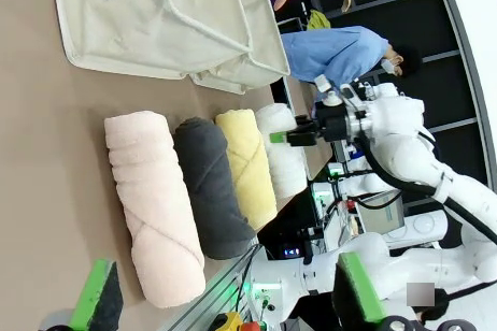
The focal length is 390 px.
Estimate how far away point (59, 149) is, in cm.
36.6
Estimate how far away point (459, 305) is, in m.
3.24
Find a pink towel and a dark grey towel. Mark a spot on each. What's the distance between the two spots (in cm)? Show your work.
Pink towel: pixel (152, 189), depth: about 40.1 cm
Dark grey towel: pixel (226, 234), depth: about 54.0 cm
Difference across the image: about 10.9 cm
Depth difference = 54.0 - 40.1 = 13.9 cm
Distance = sqrt(difference across the image^2 + depth difference^2) = sqrt(10.9^2 + 13.9^2) = 17.7 cm
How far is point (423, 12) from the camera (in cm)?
361.0
